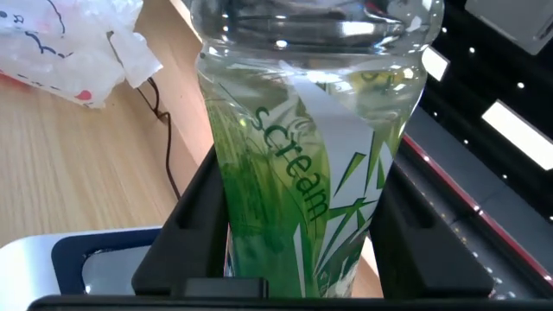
[request] what is distance of the spot at pixel [206, 141] to the camera
I need it in inches. Return JSON.
[reply] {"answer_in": 21}
[request] Is the gap between the camera and the spot at pixel [174, 191] smaller than 6.9 inches? Return JSON.
[reply] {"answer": false}
[request] Camera-to-spot at pixel [206, 130] range in inches? Return JSON.
[reply] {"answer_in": 21}
[request] Looking at this photo, what's the depth of the spot at pixel [206, 134] in inches? Return JSON.
[reply] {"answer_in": 21}
[request] How much is the distance from the spot at pixel [174, 191] to the spot at pixel [206, 141] in inches? Return JSON.
[reply] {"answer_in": 7}
